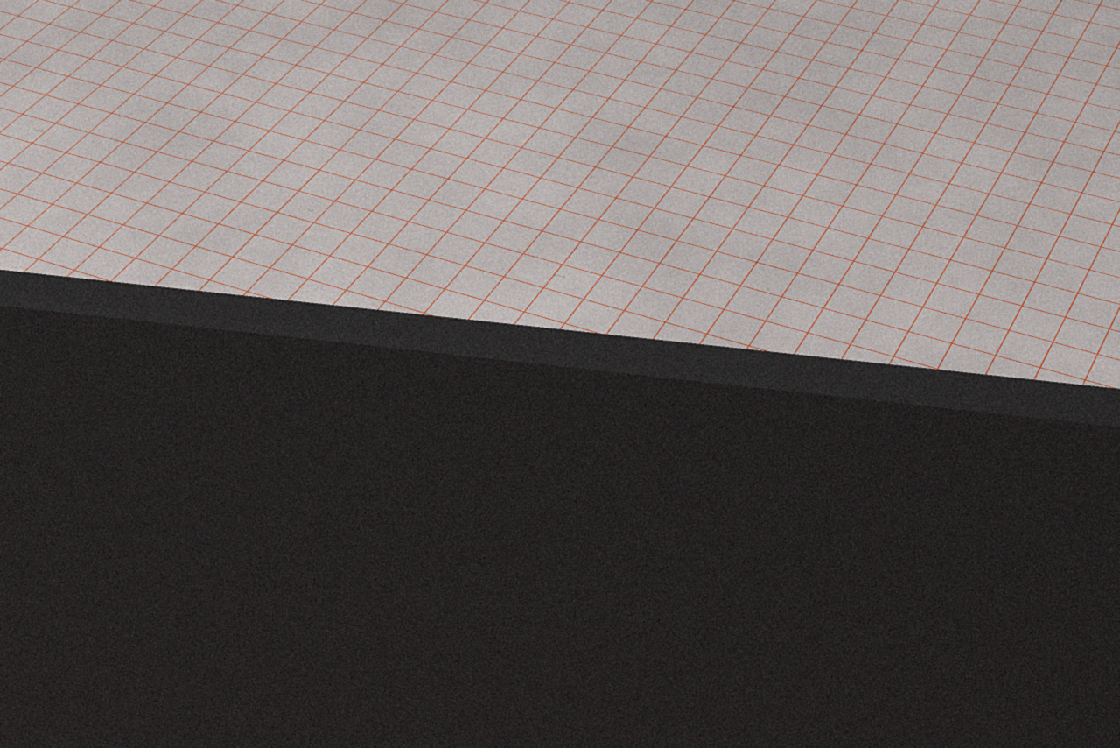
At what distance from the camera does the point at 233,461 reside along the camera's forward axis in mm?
384

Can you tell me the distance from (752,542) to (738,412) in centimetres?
3.0

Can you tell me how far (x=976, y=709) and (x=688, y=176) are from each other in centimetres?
41.6

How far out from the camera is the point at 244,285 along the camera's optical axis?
0.74 m

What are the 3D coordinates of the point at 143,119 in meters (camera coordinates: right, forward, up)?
(-0.146, 0.820, 0.089)

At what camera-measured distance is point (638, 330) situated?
72.6 cm

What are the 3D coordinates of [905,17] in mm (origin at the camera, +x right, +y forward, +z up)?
(129, 876, 133)

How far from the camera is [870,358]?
0.71 m

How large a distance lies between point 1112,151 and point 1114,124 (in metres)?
0.02

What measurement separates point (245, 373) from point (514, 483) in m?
0.05

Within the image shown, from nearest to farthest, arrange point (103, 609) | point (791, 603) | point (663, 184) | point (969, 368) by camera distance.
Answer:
point (791, 603), point (103, 609), point (969, 368), point (663, 184)

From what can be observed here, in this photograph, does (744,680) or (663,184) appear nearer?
(744,680)

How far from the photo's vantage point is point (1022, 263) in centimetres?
75.4

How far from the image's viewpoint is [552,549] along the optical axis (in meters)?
0.39

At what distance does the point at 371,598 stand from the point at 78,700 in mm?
73

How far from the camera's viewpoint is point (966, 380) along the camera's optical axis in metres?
0.35

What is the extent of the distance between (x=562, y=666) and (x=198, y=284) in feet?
1.20

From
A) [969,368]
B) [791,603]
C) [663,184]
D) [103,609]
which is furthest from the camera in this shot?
[663,184]

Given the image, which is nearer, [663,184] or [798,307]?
[798,307]

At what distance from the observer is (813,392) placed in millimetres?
351

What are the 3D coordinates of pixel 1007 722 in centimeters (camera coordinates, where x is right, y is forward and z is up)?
(7.6, 39.8, -5.9)

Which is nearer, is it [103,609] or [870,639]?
[870,639]

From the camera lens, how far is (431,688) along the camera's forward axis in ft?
1.38
